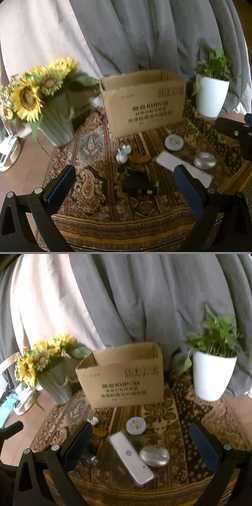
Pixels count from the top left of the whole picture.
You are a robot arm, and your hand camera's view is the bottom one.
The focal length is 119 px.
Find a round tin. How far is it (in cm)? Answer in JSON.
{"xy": [135, 425], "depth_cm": 27.8}
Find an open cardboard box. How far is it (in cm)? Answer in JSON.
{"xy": [125, 382], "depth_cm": 30.1}
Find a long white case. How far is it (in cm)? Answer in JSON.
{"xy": [131, 457], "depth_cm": 21.4}
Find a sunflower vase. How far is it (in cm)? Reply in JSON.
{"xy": [51, 382], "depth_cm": 33.4}
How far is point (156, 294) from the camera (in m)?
0.26
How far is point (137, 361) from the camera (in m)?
0.27
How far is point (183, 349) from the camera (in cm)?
44.7
